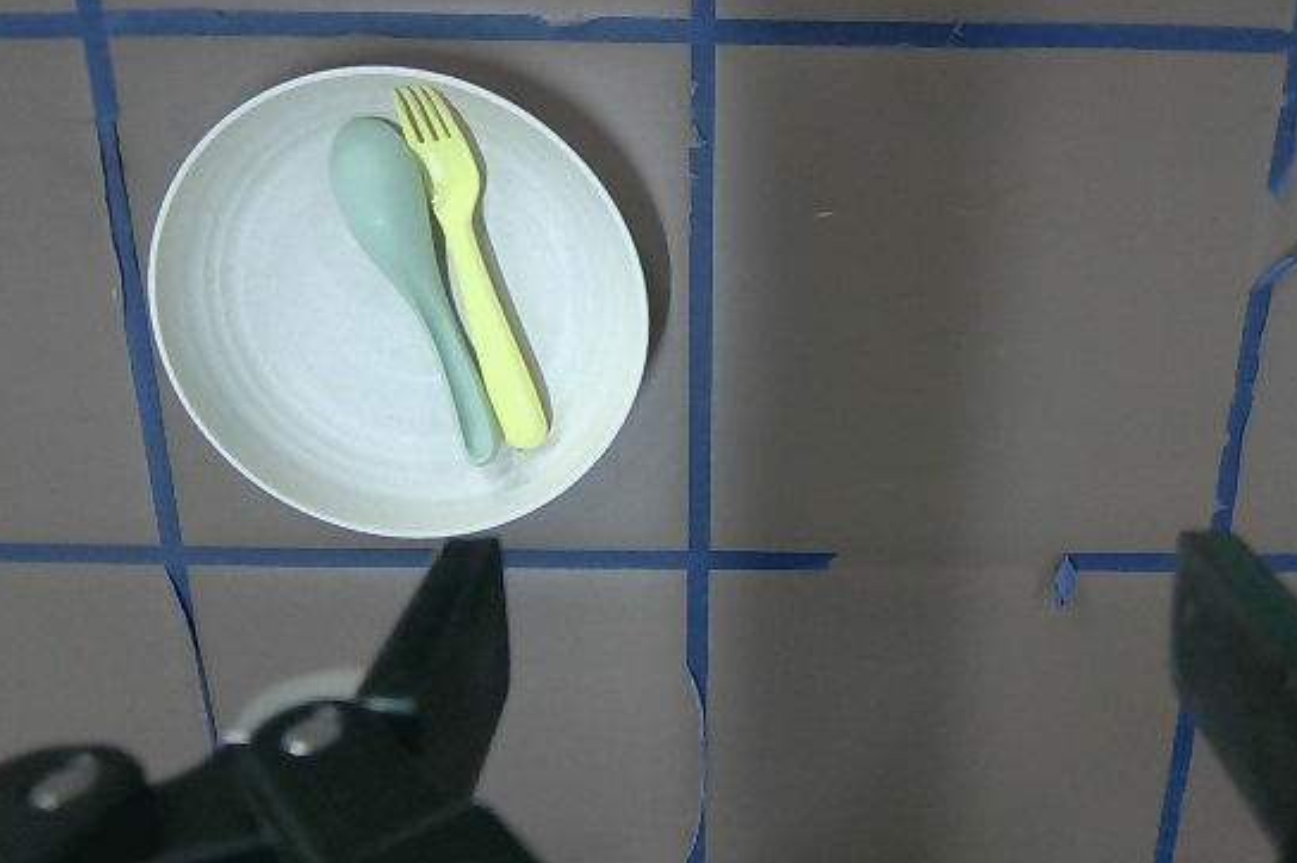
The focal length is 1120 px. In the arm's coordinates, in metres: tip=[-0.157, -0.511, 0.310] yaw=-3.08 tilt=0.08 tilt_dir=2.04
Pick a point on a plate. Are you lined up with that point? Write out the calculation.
Plate: pixel (299, 363)
Spot straight below the gripper: (774, 172)
Gap right in the image ≈ -0.202 m
Gap up in the image ≈ -0.077 m
Image right, in the arm's axes = (cos(yaw), sin(yaw)) = (cos(-3.08), sin(-3.08)) = (-0.998, -0.062)
Image up, in the arm's axes = (-sin(yaw), cos(yaw)) = (0.062, -0.998)
Move = gap right × image right + gap up × image up = -0.202 × (-0.998, -0.062) + (-0.077) × (0.062, -0.998) = (0.197, 0.089) m
Goal = tip + move = (-0.157, -0.511) + (0.197, 0.089) = (0.040, -0.422) m
Length of the move = √(0.197² + 0.089²) = 0.216 m
Lined up (within 0.02 m)? 0.216 ≥ 0.02, so no
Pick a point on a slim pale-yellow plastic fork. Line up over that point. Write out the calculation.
Slim pale-yellow plastic fork: pixel (432, 127)
Spot straight below the gripper: (774, 172)
Gap right in the image ≈ -0.134 m
Gap up in the image ≈ 0.022 m
Image right, in the arm's axes = (cos(yaw), sin(yaw)) = (cos(-3.08), sin(-3.08)) = (-0.998, -0.062)
Image up, in the arm's axes = (-sin(yaw), cos(yaw)) = (0.062, -0.998)
Move = gap right × image right + gap up × image up = -0.134 × (-0.998, -0.062) + 0.022 × (0.062, -0.998) = (0.135, -0.014) m
Goal = tip + move = (-0.157, -0.511) + (0.135, -0.014) = (-0.022, -0.525) m
Length of the move = √(0.135² + (-0.014)²) = 0.136 m
Lined up to begin with (within 0.02 m)? 0.136 ≥ 0.02, so no
